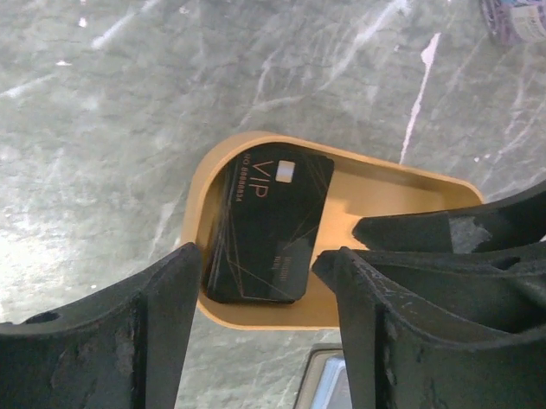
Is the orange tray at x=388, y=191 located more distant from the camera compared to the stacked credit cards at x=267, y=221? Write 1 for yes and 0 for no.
1
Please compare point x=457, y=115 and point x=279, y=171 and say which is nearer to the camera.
point x=279, y=171
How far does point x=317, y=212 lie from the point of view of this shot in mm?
208
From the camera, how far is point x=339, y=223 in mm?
246
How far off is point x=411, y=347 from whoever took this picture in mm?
60
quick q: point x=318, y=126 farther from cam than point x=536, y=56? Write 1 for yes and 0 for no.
0
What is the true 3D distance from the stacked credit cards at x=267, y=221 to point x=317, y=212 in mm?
29
